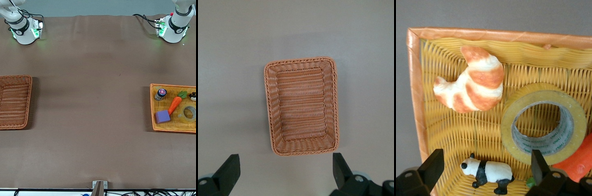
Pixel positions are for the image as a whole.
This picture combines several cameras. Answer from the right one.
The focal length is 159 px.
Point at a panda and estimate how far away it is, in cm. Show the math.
Position in the image: (488, 171)
Edges: (460, 166), (511, 181)
Size in pixels = √((511 − 460)² + (181 − 166)²) = 53 px
Physical size ≈ 9.1 cm
Depth = focal length × physical size / size in pixels = 159 × 9.1 / 53 = 27.3 cm
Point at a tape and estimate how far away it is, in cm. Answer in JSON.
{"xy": [506, 127], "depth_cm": 21.3}
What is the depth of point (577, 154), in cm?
23.9
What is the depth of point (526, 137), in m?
0.262
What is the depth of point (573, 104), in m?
0.197
